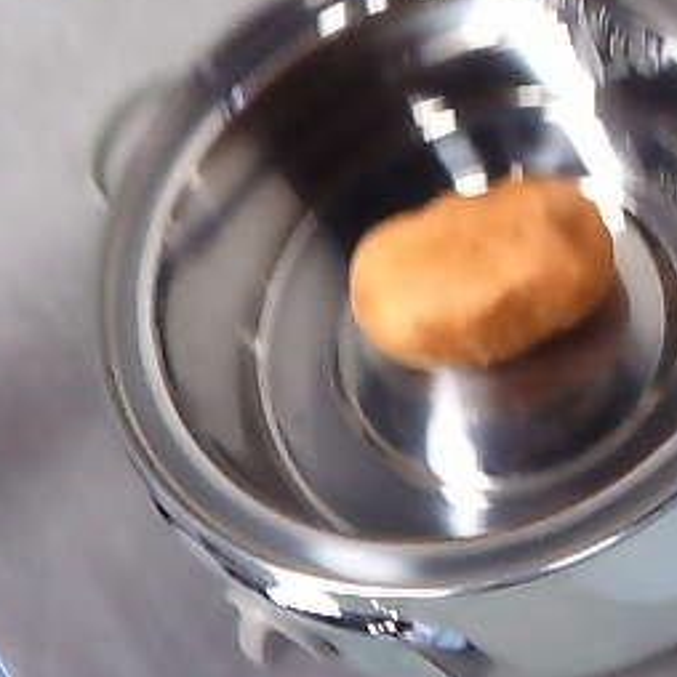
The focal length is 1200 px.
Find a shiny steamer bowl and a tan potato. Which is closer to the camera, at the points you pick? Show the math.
Shiny steamer bowl: at (395, 510), depth: about 43.9 cm
Tan potato: at (467, 281), depth: about 39.6 cm
Depths: 39.6 < 43.9
Closer to the camera: tan potato
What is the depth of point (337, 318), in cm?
48.7
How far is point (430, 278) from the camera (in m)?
0.401
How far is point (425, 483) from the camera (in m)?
0.446
